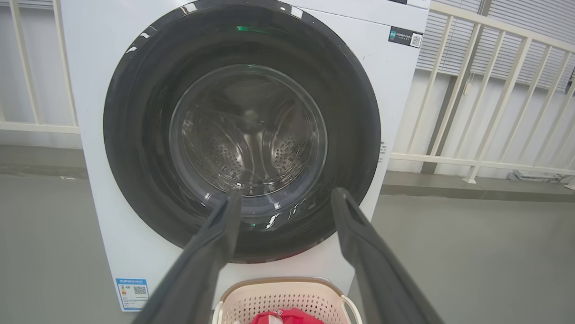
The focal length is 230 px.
| the basket at (286, 296) distance from viewpoint (mm) | 565 |
| the surface at (530, 4) distance from viewpoint (mm) | 1237 |
| the surface at (506, 198) distance from viewpoint (mm) | 1436 |
